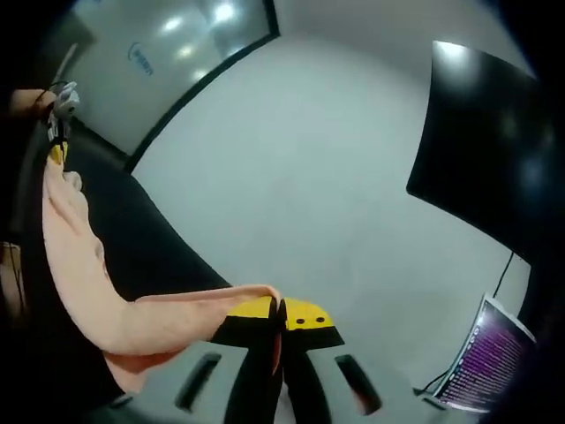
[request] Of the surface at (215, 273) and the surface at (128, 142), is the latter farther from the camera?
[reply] yes
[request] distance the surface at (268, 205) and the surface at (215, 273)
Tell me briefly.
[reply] Roughly 35 cm.
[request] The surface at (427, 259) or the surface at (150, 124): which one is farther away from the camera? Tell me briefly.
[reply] I think the surface at (150, 124).
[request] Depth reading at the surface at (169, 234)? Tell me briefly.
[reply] Around 68 cm.
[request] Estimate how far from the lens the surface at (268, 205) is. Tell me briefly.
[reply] That's 74 cm.
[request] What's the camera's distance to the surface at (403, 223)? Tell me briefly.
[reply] About 64 cm.
